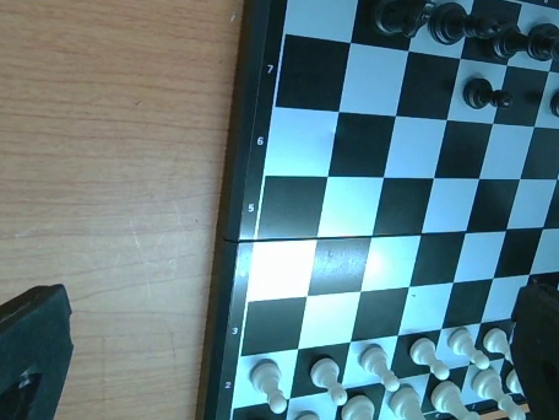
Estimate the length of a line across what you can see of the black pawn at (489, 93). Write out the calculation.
True size: about 2.3 cm
Edges: (463, 93), (510, 93)
Size in the image = 510 - 463 = 47 px
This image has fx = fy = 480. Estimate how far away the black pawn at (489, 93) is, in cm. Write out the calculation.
Depth = focal length * true size / size in the image = 480 * 2.3 / 47 = 23.5 cm
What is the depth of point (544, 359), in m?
0.083
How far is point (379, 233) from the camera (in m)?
0.251
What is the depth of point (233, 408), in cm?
24.8
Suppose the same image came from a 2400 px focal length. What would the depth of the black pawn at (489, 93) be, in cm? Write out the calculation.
Depth = focal length * true size / size in the image = 2400 * 2.3 / 47 = 117.4 cm
